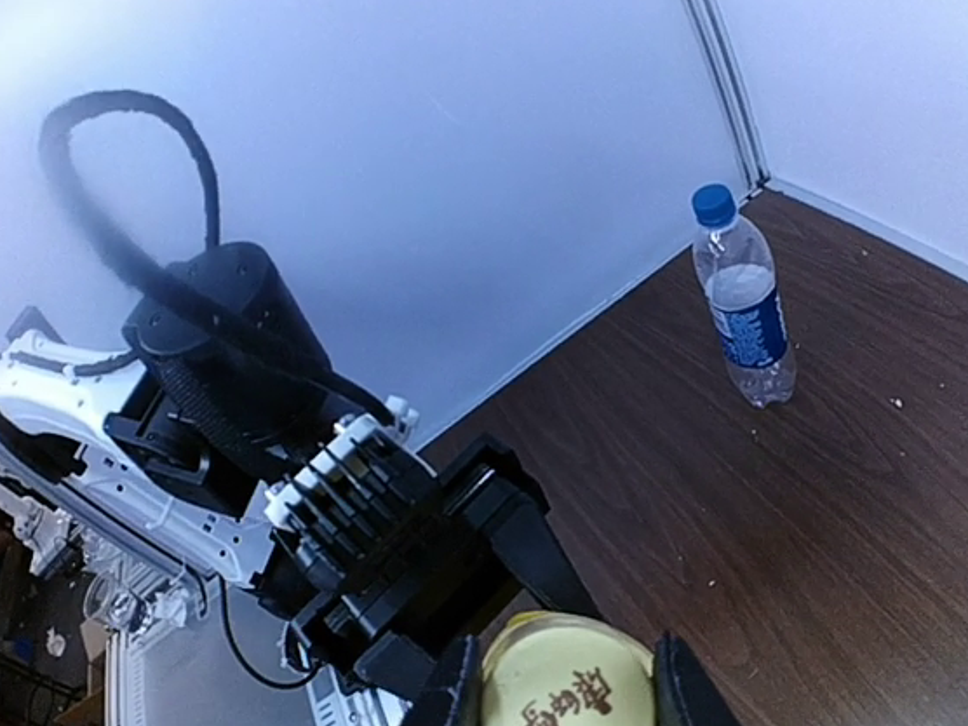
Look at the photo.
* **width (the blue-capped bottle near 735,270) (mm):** 57
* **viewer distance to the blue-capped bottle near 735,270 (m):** 0.436
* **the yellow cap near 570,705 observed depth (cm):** 8.0
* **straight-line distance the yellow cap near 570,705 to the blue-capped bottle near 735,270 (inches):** 15.7
